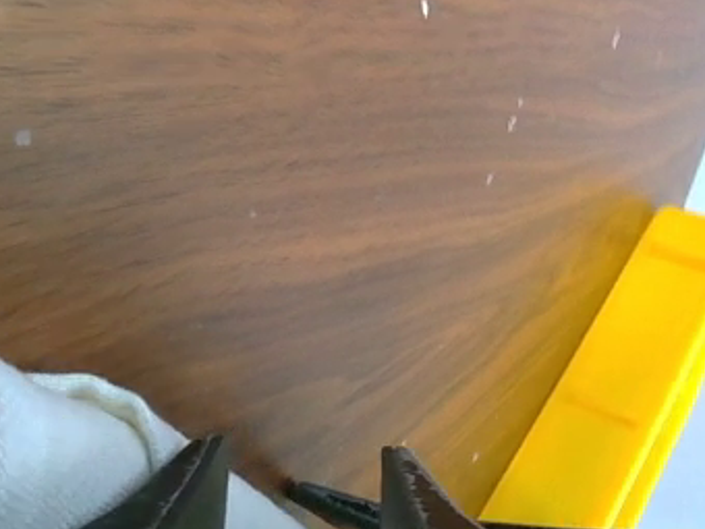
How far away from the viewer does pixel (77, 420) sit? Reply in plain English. Looking through the camera, pixel (77, 420) is about 11.5 cm away.
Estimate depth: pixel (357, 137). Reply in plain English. As far as I can tell, pixel (357, 137) is 18.9 cm from the camera.
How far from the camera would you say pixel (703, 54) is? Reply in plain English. The estimated depth of pixel (703, 54) from the camera is 49.4 cm.
